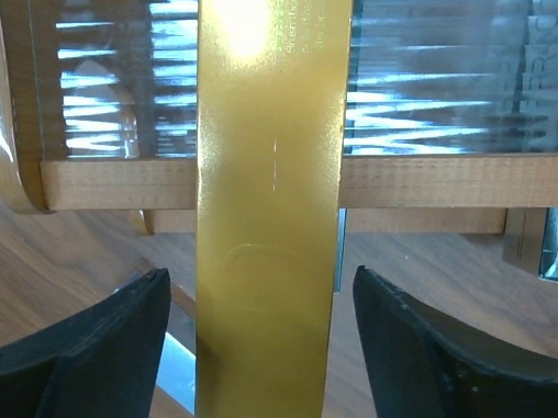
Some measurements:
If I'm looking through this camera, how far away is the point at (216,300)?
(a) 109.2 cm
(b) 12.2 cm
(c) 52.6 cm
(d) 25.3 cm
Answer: b
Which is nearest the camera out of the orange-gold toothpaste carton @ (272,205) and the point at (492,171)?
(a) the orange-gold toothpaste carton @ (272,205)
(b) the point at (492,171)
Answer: a
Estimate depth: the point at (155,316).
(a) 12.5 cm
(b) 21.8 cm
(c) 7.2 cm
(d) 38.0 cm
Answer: a
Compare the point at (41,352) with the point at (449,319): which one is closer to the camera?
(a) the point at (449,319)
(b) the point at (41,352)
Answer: b
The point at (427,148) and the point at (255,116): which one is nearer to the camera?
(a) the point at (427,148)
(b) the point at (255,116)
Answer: b
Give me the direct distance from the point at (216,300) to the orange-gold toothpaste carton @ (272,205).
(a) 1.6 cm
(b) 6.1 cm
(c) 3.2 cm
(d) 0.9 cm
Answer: c
